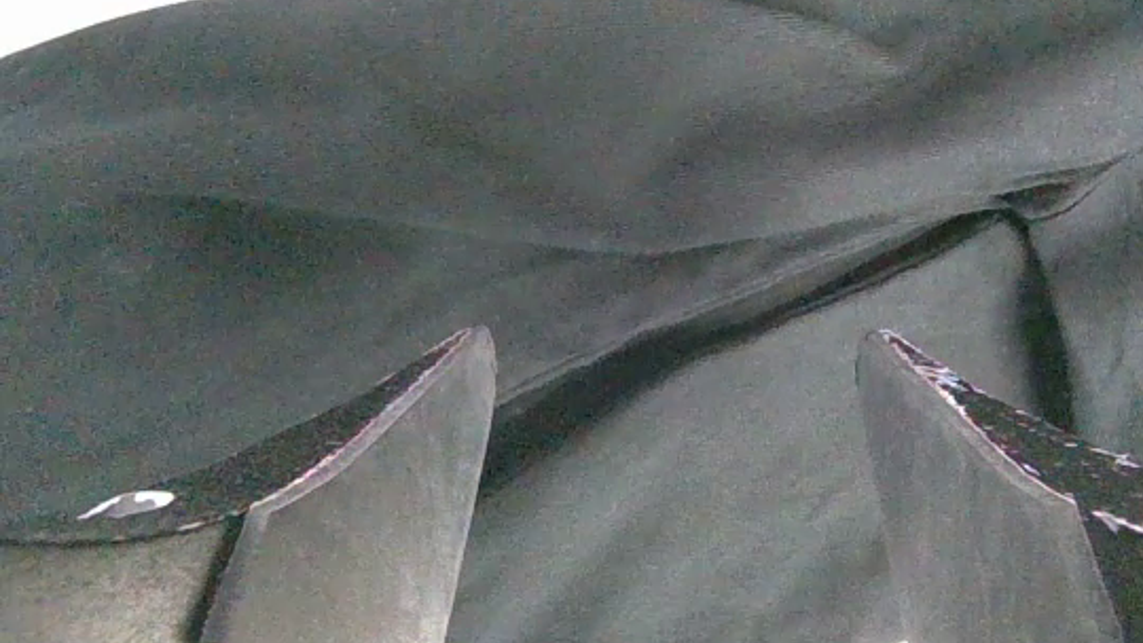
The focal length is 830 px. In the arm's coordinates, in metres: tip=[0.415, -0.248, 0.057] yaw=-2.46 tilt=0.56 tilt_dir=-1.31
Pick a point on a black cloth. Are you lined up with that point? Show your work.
Black cloth: pixel (942, 39)
Spot straight below the gripper: (642, 286)
Error right in the image ≈ 0.054 m
Error up in the image ≈ 0.051 m
Image right, in the arm's axes = (cos(yaw), sin(yaw)) = (cos(-2.46), sin(-2.46)) = (-0.777, -0.630)
Image up, in the arm's axes = (-sin(yaw), cos(yaw)) = (0.630, -0.777)
Move = error right × image right + error up × image up = 0.054 × (-0.777, -0.630) + 0.051 × (0.630, -0.777) = (-0.010, -0.074) m
Target = tip + move = (0.415, -0.248) + (-0.010, -0.074) = (0.405, -0.322) m
Distance to move = √((-0.010)² + (-0.074)²) = 0.075 m
Lined up (within 0.02 m)? 0.075 ≥ 0.02, so no
